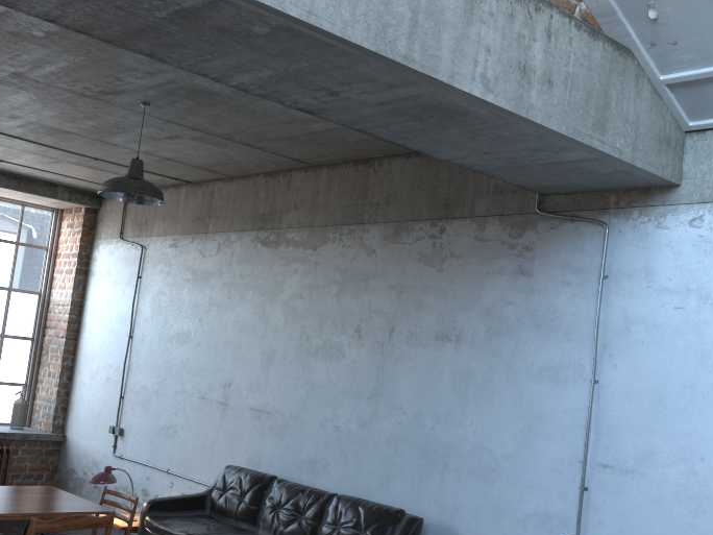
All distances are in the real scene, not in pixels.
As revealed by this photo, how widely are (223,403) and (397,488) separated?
8.63ft

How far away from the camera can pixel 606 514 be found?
19.0 feet

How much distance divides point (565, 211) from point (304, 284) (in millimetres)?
2938

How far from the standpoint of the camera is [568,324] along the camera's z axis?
624 centimetres

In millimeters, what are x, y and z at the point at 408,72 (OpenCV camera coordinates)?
(241, -902, 4291)

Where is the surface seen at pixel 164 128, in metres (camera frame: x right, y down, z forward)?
(-1.64, -1.19, 8.08)

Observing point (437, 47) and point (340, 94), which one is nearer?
point (437, 47)

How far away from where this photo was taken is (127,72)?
6.55 meters

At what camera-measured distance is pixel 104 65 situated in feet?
21.2

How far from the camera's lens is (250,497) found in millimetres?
7989

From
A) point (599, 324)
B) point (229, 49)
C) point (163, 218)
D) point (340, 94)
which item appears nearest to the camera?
point (229, 49)

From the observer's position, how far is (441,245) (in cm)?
730

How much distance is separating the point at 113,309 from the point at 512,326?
245 inches

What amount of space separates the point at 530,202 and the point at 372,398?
2138 mm

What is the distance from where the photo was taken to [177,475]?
963cm

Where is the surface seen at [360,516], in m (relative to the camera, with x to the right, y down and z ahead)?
(0.03, 1.88, 6.96)

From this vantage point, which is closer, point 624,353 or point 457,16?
point 457,16

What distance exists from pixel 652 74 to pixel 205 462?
5924 millimetres

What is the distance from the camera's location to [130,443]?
34.5 feet

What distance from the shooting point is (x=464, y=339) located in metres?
6.95

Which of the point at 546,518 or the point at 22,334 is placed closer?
the point at 546,518

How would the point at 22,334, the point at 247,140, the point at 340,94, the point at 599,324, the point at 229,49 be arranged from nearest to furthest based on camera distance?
the point at 229,49 < the point at 340,94 < the point at 599,324 < the point at 247,140 < the point at 22,334

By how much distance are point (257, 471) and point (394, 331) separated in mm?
1868
